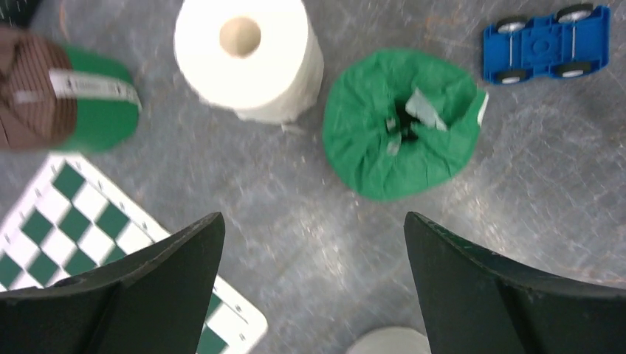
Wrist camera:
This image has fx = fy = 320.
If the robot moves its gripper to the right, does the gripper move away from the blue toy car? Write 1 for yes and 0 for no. 0
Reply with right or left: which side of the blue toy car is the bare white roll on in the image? left
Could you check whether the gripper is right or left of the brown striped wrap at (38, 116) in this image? right
